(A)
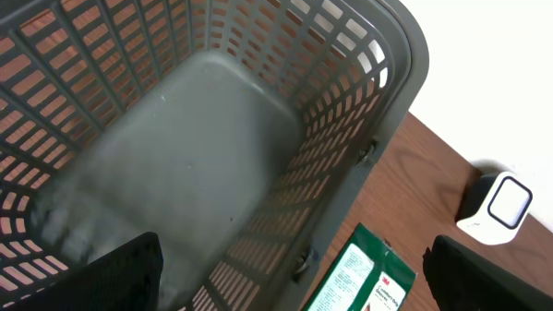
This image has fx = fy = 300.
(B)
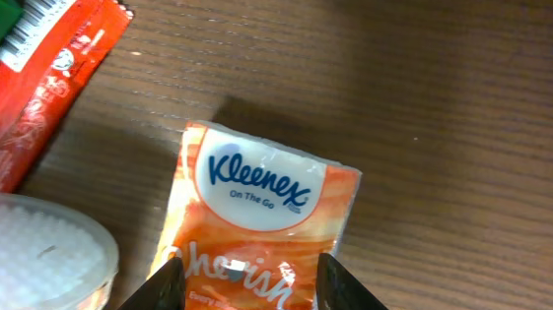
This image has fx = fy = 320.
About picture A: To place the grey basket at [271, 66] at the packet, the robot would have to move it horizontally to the right in the image.
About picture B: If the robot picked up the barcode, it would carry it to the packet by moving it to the right in the frame.
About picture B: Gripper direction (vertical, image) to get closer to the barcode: up.
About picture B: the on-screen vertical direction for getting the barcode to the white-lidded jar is down
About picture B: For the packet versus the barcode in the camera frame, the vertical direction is down.
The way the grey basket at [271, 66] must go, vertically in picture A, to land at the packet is down.
